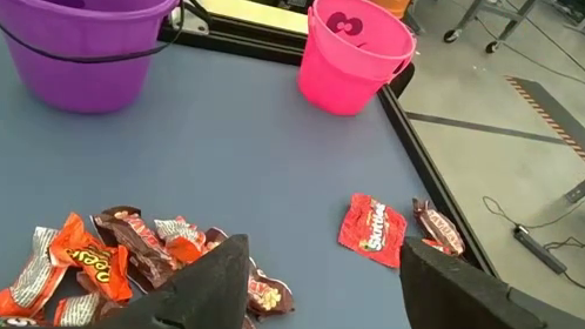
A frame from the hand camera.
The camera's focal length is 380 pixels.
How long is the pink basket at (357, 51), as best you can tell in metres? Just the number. 0.173
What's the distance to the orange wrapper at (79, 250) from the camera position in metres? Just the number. 0.270
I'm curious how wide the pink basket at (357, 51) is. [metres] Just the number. 0.122
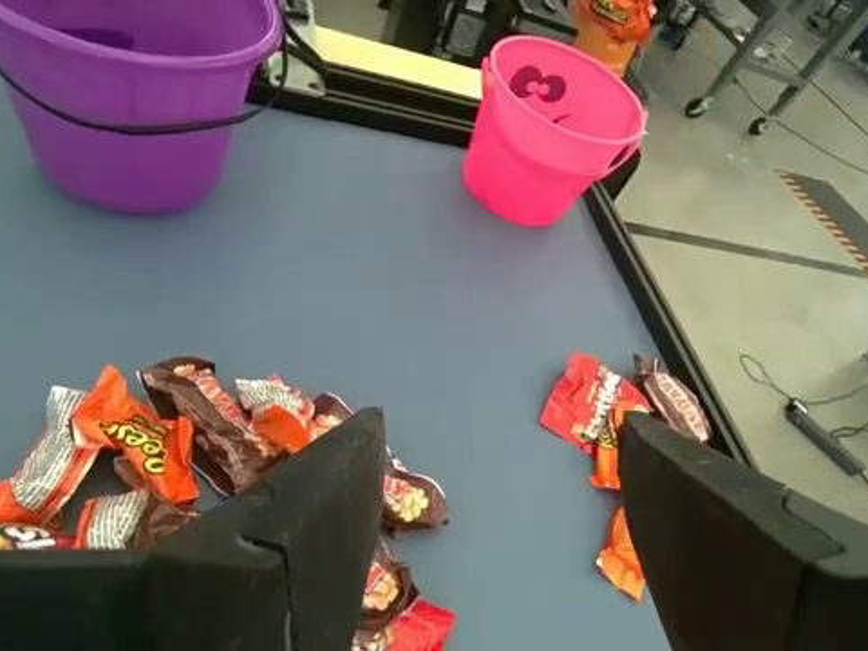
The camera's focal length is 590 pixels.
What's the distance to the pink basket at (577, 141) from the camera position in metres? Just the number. 0.463
